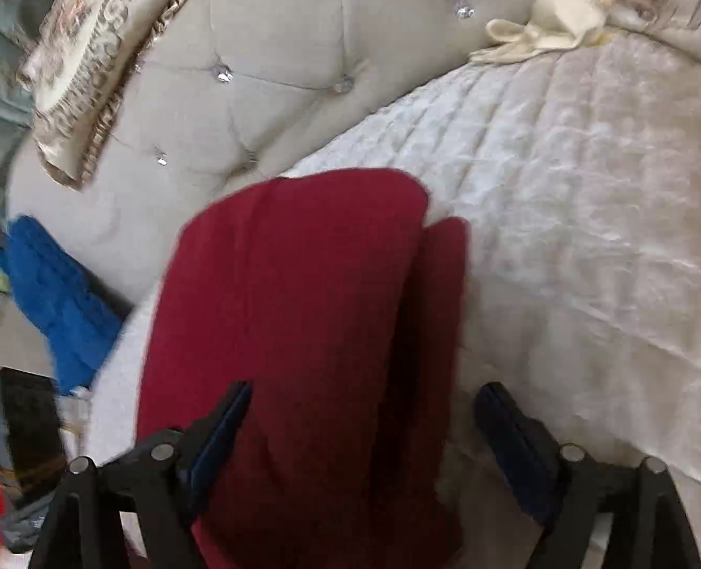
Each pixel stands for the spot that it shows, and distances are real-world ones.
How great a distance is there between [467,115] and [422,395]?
0.19 metres

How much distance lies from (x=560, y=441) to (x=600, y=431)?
0.045 ft

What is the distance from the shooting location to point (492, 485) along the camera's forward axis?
84mm

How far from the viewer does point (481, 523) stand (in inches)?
3.09

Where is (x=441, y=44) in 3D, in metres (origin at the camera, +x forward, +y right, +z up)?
(0.254, 0.089, 0.247)

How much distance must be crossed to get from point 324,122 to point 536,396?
0.34 m

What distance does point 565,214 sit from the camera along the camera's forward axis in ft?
0.38

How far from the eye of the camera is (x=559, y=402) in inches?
3.30

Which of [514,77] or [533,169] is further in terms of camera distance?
[514,77]

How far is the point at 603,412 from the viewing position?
72mm

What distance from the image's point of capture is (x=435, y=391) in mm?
111

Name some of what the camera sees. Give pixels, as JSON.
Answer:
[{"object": "blue cloth", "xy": [56, 292]}, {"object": "cream cloth", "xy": [552, 18]}]

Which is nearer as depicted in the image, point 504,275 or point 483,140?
point 504,275

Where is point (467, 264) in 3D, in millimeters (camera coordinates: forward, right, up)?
(133, 50, 9)

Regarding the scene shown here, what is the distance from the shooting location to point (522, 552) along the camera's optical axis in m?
0.06

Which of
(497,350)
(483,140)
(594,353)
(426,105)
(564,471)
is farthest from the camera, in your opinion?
(426,105)

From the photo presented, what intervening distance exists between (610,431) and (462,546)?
6.2 centimetres

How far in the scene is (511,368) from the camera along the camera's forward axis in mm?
102
